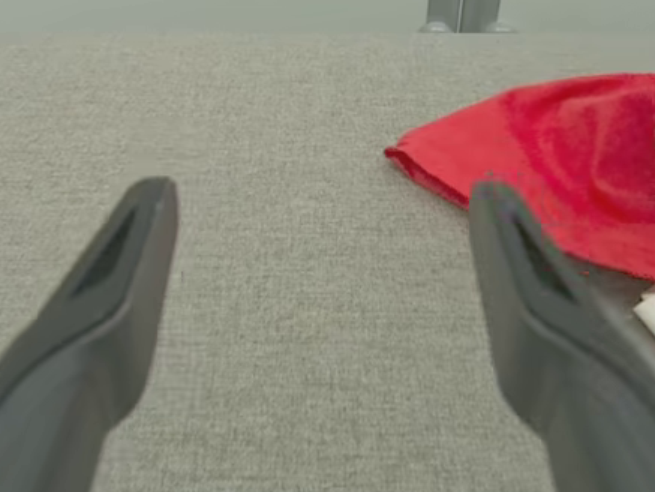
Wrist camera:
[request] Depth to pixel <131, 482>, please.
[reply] 7.8in.
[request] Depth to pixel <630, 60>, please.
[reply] 15.4in.
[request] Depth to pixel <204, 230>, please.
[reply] 10.7in.
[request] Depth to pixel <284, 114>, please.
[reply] 13.2in.
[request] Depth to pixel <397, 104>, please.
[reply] 13.5in.
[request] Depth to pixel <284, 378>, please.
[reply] 8.8in.
